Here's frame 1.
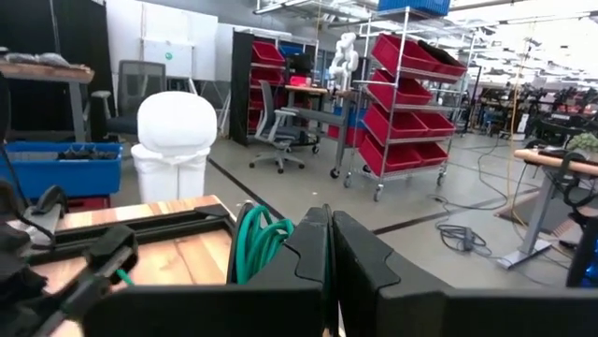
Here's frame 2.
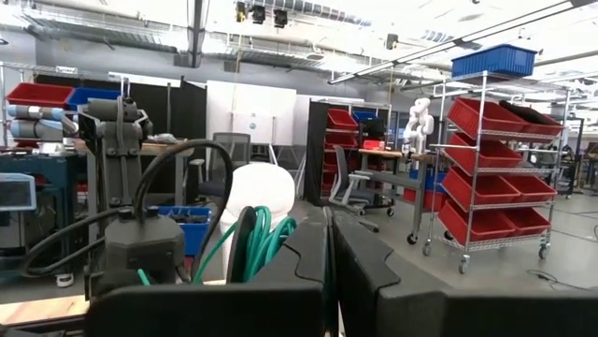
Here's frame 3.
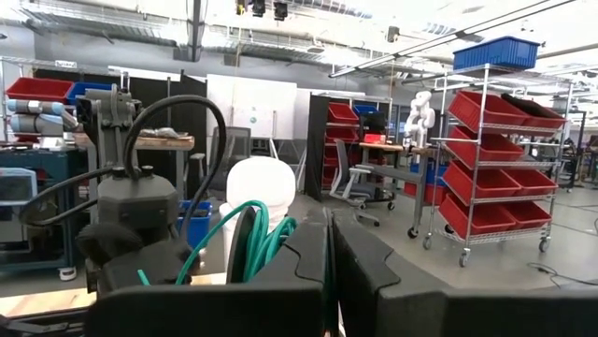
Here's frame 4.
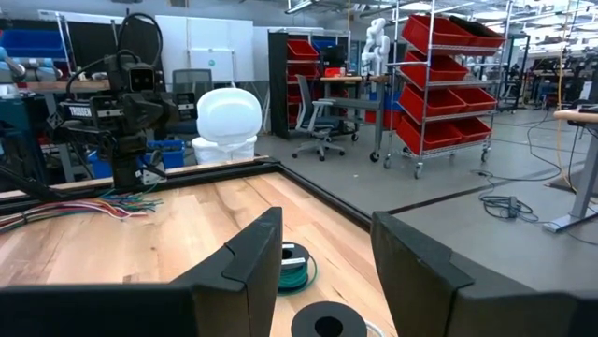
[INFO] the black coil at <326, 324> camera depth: 28 centimetres
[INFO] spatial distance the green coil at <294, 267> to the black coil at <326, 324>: 11 centimetres
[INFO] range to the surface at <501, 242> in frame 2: 277 centimetres
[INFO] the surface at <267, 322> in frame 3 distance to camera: 4 centimetres
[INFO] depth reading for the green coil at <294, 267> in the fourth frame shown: 38 centimetres
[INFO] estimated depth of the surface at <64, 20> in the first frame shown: 314 centimetres
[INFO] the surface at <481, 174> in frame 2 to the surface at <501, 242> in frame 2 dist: 68 centimetres
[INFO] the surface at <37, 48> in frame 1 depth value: 315 centimetres
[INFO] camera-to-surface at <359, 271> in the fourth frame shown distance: 40 centimetres
